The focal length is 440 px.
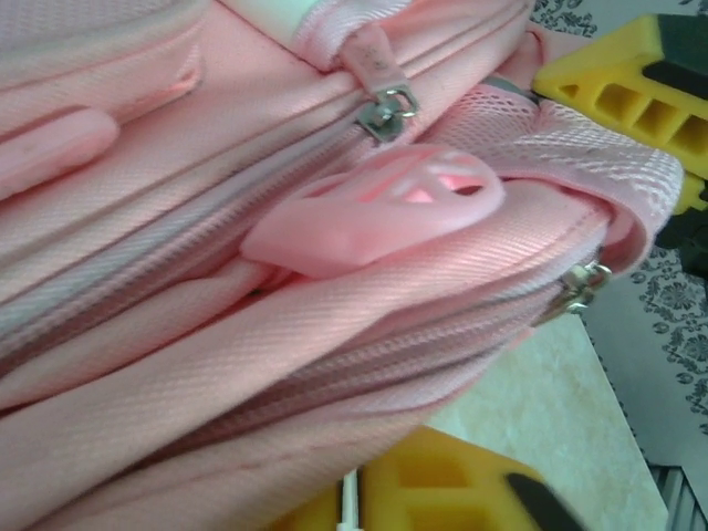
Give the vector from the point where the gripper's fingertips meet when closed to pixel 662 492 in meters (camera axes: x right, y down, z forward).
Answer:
(0.345, 0.211, 0.378)

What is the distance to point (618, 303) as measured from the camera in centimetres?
49.2

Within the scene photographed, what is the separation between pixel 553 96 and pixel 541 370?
0.938 ft

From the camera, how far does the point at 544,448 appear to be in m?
0.339

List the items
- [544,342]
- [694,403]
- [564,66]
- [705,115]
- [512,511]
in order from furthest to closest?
[694,403] > [544,342] > [564,66] > [705,115] > [512,511]

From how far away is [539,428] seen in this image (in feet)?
1.119

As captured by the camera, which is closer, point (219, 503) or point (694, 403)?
point (219, 503)

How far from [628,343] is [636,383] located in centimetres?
5.0

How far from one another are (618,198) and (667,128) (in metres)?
0.052

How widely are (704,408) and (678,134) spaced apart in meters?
0.482

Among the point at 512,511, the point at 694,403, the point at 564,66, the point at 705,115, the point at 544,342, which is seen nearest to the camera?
the point at 512,511

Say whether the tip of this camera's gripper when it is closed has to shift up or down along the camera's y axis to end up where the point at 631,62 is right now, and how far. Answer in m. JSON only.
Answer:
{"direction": "up", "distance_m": 0.095}

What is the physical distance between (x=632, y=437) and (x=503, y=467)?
0.488 metres

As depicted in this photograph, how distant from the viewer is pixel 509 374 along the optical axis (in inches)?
13.34

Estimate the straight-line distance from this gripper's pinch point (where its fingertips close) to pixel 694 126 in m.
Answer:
0.132

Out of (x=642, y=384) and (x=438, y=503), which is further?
(x=642, y=384)

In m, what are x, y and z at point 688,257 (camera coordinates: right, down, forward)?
(0.134, -0.005, 0.168)

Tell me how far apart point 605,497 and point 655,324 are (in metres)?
0.204

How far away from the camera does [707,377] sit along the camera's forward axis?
45.6 cm

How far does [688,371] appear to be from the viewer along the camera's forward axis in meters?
0.465

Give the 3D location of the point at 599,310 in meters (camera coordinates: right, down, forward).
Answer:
(0.297, 0.048, 0.508)

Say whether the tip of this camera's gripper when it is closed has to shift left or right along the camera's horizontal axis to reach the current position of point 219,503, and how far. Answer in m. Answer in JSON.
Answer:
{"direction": "left", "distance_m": 0.018}

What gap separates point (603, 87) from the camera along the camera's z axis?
0.135 metres

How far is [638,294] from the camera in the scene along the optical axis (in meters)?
0.477

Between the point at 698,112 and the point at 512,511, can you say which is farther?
the point at 698,112

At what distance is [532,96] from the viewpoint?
5.90 inches

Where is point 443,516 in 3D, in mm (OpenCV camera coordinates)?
(13, 33, 58)
